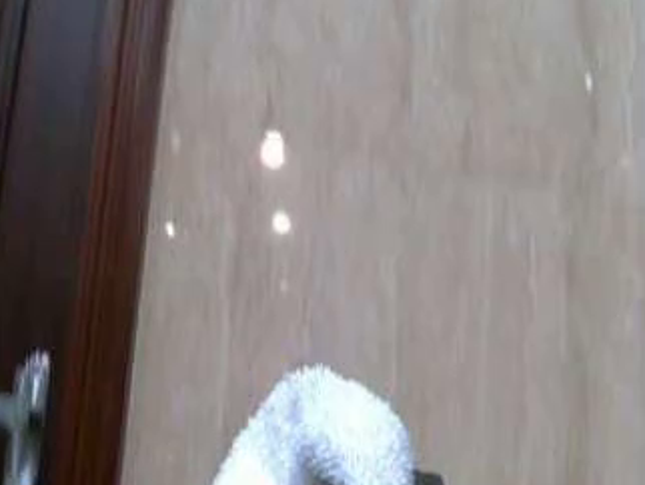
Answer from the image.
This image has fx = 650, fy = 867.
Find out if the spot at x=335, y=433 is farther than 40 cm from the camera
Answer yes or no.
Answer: No.
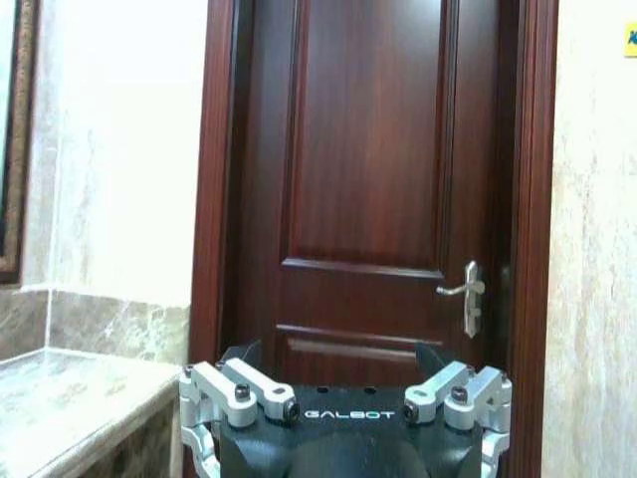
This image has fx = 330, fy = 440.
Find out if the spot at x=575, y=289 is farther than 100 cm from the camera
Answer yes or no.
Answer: No.
